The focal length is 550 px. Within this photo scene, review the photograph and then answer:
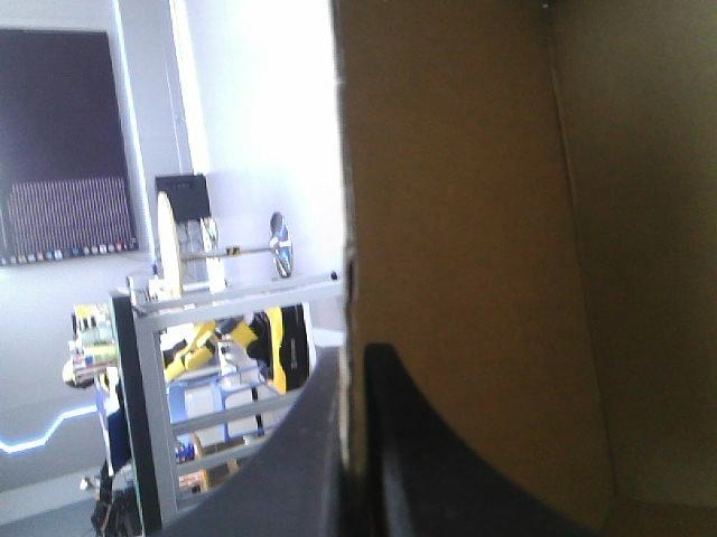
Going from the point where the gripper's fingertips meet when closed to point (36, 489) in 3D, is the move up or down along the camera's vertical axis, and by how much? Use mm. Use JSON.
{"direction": "down", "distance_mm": 2625}

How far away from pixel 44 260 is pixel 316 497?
7.04 m

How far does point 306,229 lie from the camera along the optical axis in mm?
3535

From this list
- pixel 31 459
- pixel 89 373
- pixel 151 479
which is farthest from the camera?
pixel 31 459

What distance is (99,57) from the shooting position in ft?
21.07

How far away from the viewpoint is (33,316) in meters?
6.15

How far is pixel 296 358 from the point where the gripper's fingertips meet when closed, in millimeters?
3536

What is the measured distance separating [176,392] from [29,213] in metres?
2.82

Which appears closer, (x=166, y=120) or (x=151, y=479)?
(x=151, y=479)

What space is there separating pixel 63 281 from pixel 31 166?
1.31 m

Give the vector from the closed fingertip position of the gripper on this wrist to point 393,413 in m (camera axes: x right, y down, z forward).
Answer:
(0.005, -0.004, -0.032)

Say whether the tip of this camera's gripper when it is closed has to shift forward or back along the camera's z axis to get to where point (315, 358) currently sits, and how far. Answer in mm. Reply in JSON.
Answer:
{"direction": "forward", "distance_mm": 3208}

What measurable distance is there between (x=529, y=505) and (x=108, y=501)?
2.70m

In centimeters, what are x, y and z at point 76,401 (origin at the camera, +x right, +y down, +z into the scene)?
(-310.3, 179.9, 626.5)

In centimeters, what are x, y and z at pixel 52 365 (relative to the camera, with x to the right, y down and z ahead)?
(-335.1, 138.6, 621.5)

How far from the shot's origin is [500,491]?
2.62 inches

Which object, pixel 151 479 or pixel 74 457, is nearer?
pixel 151 479

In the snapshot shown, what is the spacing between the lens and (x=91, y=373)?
8.744 feet

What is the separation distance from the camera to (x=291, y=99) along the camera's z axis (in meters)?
3.46

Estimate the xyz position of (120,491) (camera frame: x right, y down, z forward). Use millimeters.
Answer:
(-954, 1028, 2288)

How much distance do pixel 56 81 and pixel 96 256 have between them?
201.6cm

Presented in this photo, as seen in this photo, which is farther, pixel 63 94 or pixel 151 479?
pixel 63 94

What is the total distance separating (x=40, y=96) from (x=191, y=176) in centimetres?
177.9

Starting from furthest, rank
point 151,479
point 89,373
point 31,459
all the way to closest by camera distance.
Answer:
point 31,459 > point 89,373 > point 151,479

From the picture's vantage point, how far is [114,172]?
6.48 meters

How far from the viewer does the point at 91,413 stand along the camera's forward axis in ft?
20.69

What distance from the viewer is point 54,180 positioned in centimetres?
623.8
